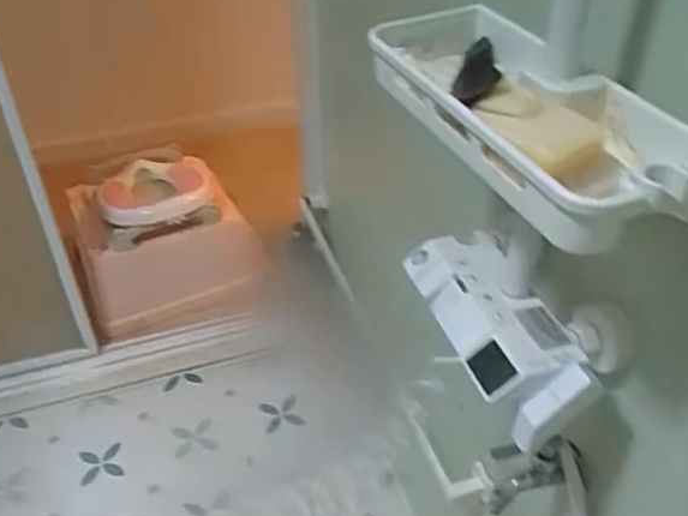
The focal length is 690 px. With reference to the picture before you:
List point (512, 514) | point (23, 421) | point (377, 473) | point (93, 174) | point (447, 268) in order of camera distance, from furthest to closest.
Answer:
1. point (93, 174)
2. point (23, 421)
3. point (377, 473)
4. point (512, 514)
5. point (447, 268)

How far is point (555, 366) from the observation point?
0.54m

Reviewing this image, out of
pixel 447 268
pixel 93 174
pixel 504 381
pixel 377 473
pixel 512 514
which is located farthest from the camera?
pixel 93 174

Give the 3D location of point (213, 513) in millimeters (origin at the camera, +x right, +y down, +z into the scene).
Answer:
(-260, 506, 1356)

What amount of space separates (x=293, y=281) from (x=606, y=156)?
3.995 feet

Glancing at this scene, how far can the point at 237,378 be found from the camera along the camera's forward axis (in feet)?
5.07

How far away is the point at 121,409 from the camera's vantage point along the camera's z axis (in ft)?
4.91

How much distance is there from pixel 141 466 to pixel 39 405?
0.964 feet

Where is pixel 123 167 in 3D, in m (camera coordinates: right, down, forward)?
(-0.527, -0.216, 1.627)

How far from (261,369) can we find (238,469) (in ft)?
0.79

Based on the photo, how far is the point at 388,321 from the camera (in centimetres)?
158.2

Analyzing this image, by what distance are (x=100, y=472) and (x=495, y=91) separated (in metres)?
1.26

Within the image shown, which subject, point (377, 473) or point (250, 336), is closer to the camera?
point (377, 473)

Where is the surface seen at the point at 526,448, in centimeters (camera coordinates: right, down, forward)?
(14.9, 15.5, 56.5)

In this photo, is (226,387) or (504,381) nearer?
(504,381)

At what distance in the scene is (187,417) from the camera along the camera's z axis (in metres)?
1.50

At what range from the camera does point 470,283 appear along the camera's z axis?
61.9 cm

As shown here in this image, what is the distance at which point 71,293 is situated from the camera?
1478 millimetres

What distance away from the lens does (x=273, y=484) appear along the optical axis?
1.38 meters

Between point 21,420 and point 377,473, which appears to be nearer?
point 377,473

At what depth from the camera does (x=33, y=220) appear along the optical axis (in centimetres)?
138.9

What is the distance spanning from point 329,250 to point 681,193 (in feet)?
3.74

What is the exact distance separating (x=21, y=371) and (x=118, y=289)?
0.909 feet
